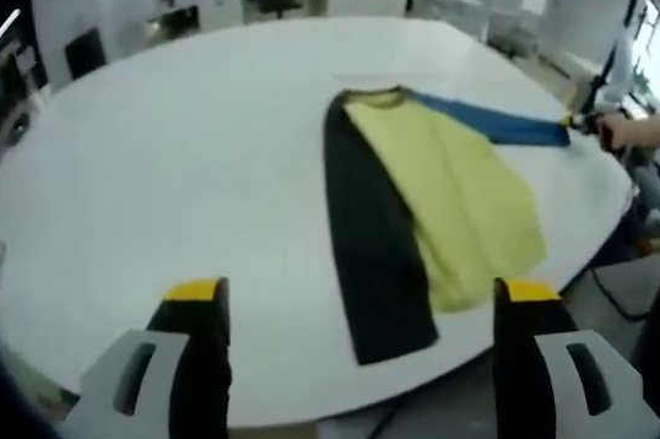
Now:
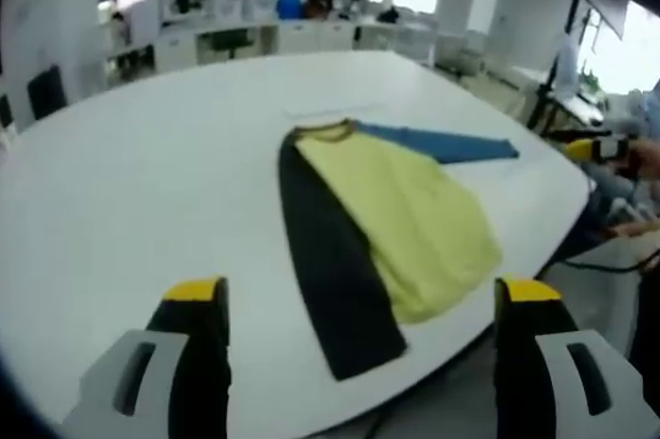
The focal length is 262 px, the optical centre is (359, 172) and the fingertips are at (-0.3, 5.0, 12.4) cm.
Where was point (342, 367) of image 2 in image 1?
[368, 351]
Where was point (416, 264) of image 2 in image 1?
[459, 248]
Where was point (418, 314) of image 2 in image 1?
[455, 303]
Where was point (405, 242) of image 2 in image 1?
[450, 223]
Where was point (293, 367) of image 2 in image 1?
[317, 345]
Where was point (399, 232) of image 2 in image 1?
[444, 212]
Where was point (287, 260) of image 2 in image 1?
[325, 230]
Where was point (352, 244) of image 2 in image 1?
[396, 219]
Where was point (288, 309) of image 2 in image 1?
[320, 282]
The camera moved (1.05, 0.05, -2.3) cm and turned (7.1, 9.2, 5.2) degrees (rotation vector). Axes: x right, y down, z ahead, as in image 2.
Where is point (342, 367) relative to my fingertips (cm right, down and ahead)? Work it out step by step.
Match in image 1: (368, 351)
Lens distortion: too large to triangulate
Depth ≈ 21.5 cm
Right of the camera ≈ -1.7 cm
Down from the camera ≈ 20.2 cm
Offset = (right, down, depth) − fingertips = (-1.7, 20.2, 21.5) − (-0.3, 5.0, 12.4) = (-1.4, 15.2, 9.1) cm
Between the fingers? no
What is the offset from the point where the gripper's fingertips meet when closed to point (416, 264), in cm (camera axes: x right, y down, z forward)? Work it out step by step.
Match in image 1: (459, 248)
Lens distortion: small
Corrected for the turn = (459, 248) rotated by (-7.1, -9.2, -5.2) degrees = (424, 272)
Parallax in x = 424 − 416 = 8 px, too small to triangulate
Depth ≈ 32.3 cm
Right of the camera ≈ 7.5 cm
Down from the camera ≈ 12.1 cm
Offset = (right, down, depth) − fingertips = (7.5, 12.1, 32.3) − (-0.3, 5.0, 12.4) = (7.8, 7.1, 19.9) cm
Between the fingers? no
